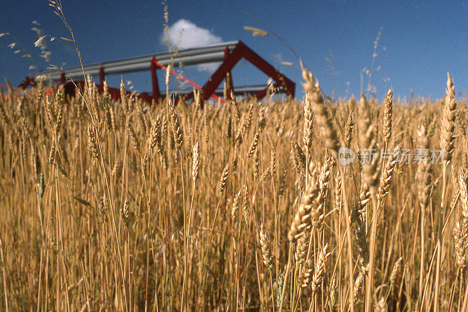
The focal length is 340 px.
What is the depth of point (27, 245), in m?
1.24
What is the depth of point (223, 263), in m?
1.20
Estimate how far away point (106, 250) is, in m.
1.12
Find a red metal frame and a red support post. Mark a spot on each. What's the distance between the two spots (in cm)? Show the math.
Red metal frame: at (206, 88), depth ≈ 365.1 cm
Red support post: at (222, 72), depth ≈ 374.0 cm
Offset across the image ≈ 24.8 cm
Depth offset = 374.0 - 365.1 = 8.9 cm
Distance = √(offset across the image² + depth offset²) = √(24.8² + 8.9²) = 26.3 cm
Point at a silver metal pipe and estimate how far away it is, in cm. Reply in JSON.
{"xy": [145, 62], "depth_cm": 435.5}
